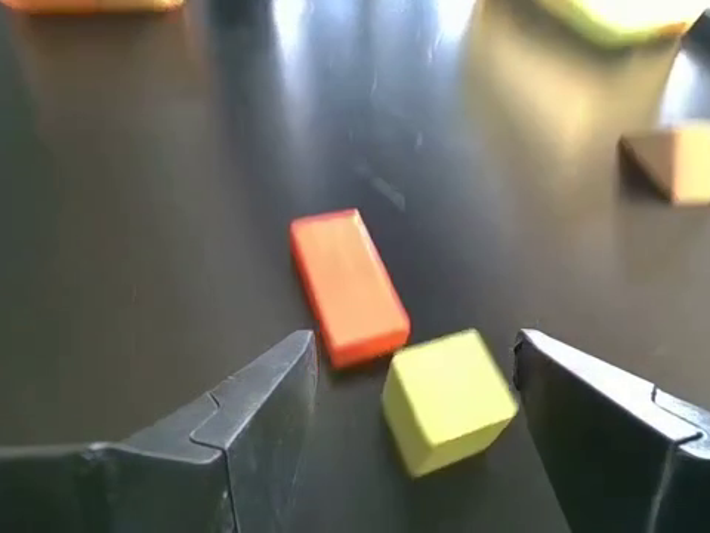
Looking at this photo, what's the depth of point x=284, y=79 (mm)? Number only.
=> 297
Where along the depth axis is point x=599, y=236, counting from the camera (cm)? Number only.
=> 23.4
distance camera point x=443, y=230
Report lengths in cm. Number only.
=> 22.8
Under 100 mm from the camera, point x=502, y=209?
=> No
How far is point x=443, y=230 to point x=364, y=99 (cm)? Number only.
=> 11.0
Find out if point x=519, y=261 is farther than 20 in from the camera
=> No
